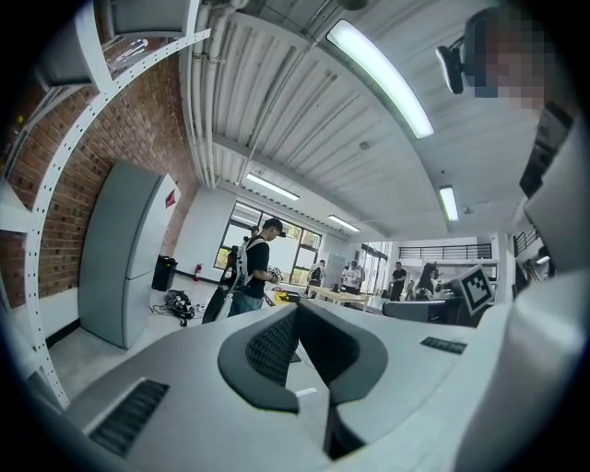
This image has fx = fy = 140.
Measured from the camera, the closer of the person at column 252, row 270 and the spot at pixel column 395, row 229 is the person at column 252, row 270.
The spot at pixel column 394, row 313 is at a depth of 18 cm.
Relative to the camera, the spot at pixel column 307, row 198 sits at a depth of 366 cm.
The spot at pixel column 217, row 202 is at a depth of 362 cm.
When the spot at pixel column 309, row 120 and the spot at pixel column 392, row 188 are compared by distance to the camera, the closer is the spot at pixel column 309, row 120.
The distance from the camera to the spot at pixel column 287, row 286 is 459 cm.
